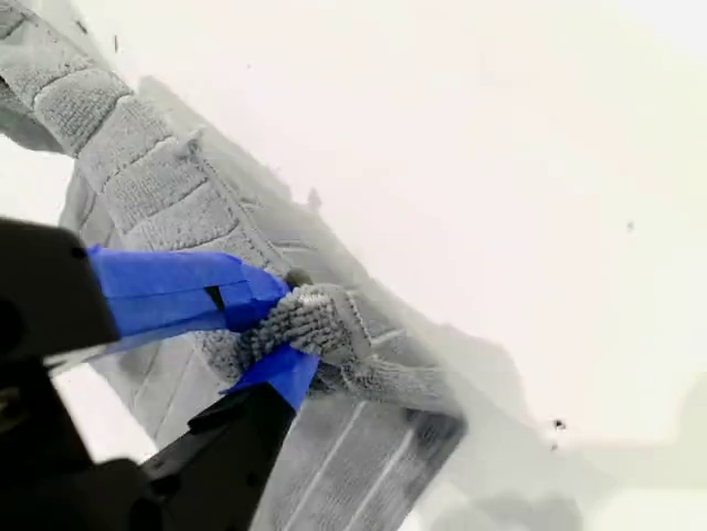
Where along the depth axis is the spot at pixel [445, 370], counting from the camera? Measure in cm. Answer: 19.7 centimeters
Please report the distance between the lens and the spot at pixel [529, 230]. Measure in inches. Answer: 6.8 inches
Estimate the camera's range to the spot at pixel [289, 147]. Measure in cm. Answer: 22.6 centimeters
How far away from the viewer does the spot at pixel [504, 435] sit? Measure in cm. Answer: 18.7 centimeters
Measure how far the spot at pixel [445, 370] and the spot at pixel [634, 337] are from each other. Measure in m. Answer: 0.067 meters
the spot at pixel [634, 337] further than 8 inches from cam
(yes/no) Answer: No
